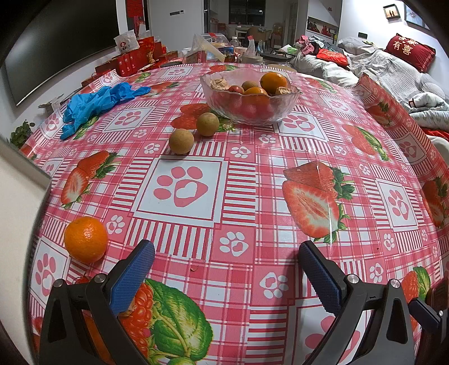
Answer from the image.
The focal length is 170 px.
I'm curious how wide the brown round fruit @ (181, 139) is. Give it in millimeters.
25mm.
the small red tomato @ (234, 86) or the smaller orange fruit @ (84, 236) nearer to camera
The smaller orange fruit.
